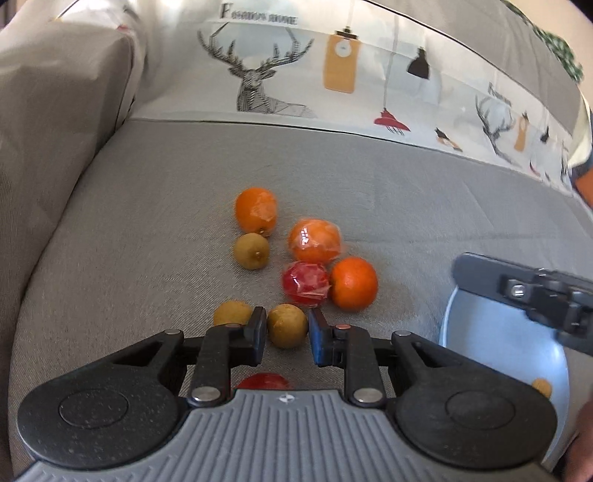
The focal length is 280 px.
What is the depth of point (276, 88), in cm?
39.6
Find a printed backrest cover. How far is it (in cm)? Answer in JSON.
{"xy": [315, 74], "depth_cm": 40.8}
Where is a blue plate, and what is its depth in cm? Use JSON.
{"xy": [493, 344], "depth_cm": 19.3}
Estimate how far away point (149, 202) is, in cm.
22.1
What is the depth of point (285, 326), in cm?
14.1
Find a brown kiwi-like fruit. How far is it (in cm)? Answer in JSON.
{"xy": [287, 325], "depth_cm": 14.1}
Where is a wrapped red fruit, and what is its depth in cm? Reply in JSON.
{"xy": [305, 284], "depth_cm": 18.0}
